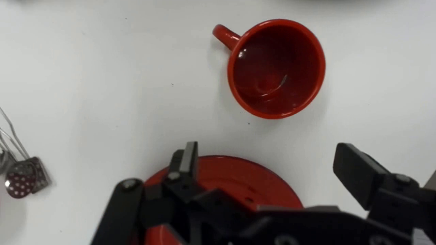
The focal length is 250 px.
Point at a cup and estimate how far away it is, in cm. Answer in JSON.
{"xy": [276, 71], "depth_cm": 30.6}
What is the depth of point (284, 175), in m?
0.343
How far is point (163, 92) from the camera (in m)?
0.308
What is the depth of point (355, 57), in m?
0.305
